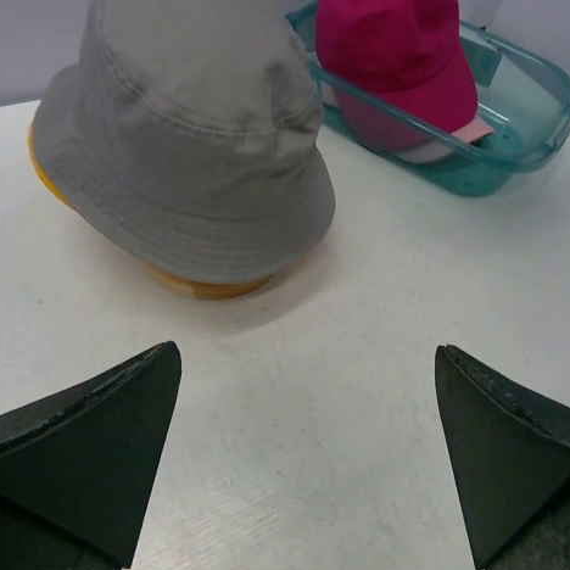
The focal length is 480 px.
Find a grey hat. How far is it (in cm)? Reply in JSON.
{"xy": [174, 139], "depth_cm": 28.8}
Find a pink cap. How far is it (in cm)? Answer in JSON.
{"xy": [396, 49], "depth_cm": 53.3}
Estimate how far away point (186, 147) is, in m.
0.292
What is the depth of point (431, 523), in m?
0.366
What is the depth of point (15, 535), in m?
0.071
